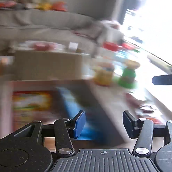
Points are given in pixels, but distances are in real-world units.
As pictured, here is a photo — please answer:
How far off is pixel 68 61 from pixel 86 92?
0.362ft

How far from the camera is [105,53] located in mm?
424

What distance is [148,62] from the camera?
2984 millimetres

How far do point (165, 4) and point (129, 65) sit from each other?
310.3 centimetres

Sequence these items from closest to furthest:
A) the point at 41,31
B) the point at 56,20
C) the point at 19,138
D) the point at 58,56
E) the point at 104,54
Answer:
the point at 19,138, the point at 58,56, the point at 104,54, the point at 41,31, the point at 56,20

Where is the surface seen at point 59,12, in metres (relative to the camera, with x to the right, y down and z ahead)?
(-0.435, -1.120, 1.752)

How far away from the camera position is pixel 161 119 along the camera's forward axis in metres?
0.35

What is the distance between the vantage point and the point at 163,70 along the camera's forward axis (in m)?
2.69

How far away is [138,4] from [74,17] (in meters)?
1.72

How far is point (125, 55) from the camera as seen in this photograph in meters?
0.47

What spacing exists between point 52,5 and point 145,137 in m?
2.20

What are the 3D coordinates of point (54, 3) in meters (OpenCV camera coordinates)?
(-0.547, -1.314, 1.755)

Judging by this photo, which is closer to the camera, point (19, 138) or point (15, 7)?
point (19, 138)

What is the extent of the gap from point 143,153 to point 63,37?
151.8cm

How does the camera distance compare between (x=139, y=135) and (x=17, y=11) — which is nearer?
(x=139, y=135)

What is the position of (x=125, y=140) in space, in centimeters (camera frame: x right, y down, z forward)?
(6.2, 9.0, 19.4)

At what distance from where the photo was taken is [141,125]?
94 mm

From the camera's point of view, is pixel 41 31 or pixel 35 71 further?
pixel 41 31

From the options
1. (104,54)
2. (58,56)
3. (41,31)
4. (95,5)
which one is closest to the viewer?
(58,56)

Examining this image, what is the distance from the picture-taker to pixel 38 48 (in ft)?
1.11

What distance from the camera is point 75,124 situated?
10.3cm

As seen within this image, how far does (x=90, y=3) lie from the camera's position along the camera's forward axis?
6.464 feet

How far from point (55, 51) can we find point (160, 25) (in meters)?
3.26
